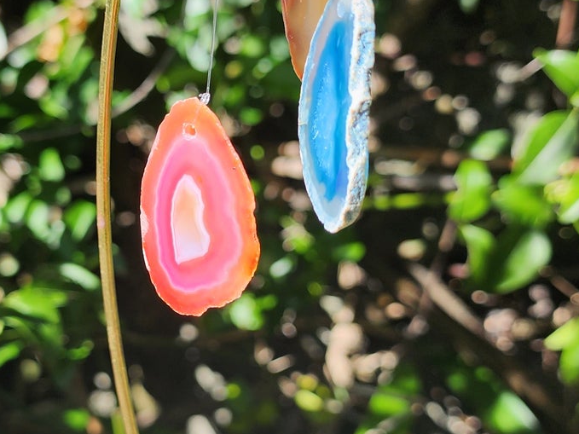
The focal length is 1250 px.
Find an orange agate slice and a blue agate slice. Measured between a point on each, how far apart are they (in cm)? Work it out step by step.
Orange agate slice: pixel (197, 212), depth ~ 31.2 cm
Blue agate slice: pixel (337, 102), depth ~ 27.3 cm
Offset across the image ~ 3.8 cm
Depth offset = 31.2 - 27.3 = 3.9 cm
Total distance = sqrt(offset across the image**2 + depth offset**2) = sqrt(3.8**2 + 3.9**2) = 5.4 cm
